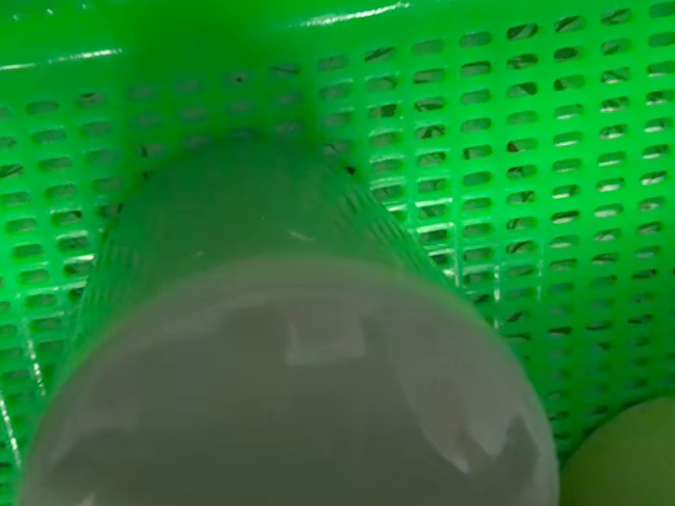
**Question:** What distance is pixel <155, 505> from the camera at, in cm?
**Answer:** Looks like 7.7 cm.

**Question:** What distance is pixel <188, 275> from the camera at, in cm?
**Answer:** Approximately 8.2 cm.

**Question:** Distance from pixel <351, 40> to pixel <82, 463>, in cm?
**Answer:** Straight line: 10.6 cm.

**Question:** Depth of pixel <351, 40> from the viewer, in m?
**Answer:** Estimated at 0.149 m.

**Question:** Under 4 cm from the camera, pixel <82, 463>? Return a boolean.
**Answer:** False

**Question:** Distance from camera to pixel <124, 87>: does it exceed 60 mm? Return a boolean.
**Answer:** True

